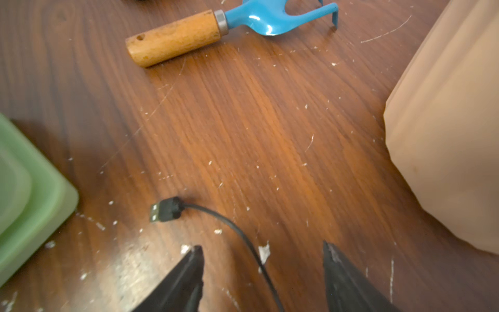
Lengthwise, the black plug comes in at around 24 millimetres.
